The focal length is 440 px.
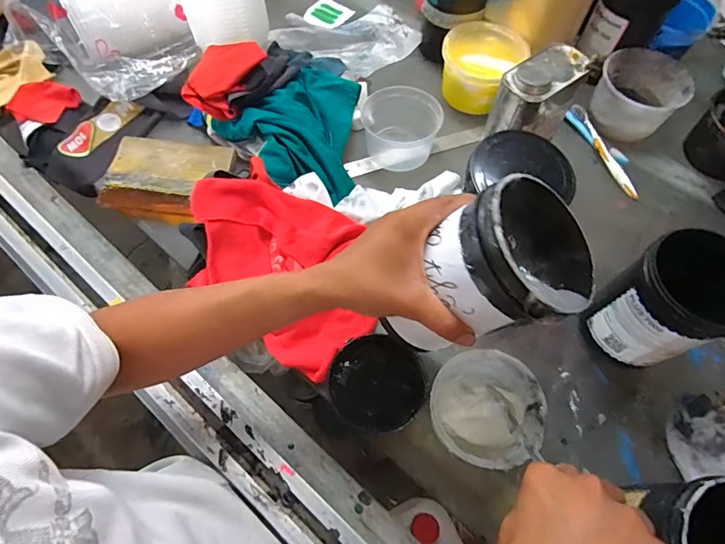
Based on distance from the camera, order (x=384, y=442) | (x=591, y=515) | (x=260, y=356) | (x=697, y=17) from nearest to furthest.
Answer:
1. (x=591, y=515)
2. (x=384, y=442)
3. (x=697, y=17)
4. (x=260, y=356)

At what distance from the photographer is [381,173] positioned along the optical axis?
26.23 inches

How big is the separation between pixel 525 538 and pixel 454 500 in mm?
269

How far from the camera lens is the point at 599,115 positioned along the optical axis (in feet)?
2.25

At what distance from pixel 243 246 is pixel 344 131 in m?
0.24

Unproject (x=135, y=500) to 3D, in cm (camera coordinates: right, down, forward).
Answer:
(-18.6, 18.6, 36.0)

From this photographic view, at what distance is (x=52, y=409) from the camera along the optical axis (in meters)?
0.28

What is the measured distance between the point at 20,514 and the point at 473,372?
0.42m

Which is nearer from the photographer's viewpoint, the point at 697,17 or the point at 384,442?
the point at 384,442

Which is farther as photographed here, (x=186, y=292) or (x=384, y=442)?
(x=384, y=442)

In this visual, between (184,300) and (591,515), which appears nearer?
(591,515)

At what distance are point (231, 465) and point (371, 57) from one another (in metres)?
0.68

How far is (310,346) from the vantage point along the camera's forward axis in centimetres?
53.4

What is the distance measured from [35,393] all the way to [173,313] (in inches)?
4.38

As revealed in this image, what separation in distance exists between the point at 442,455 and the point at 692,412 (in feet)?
0.92

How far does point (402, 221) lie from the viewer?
35.3 centimetres

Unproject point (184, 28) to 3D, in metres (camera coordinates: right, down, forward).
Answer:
(-0.291, -0.398, 0.720)

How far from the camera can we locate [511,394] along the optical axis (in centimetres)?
49.7

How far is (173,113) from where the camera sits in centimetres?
70.4

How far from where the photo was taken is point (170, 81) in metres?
0.70

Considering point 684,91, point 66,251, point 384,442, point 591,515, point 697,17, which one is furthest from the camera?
point 697,17

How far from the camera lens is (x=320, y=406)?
4.069ft

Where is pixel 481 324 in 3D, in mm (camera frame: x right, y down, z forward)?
(91, 41, 340)
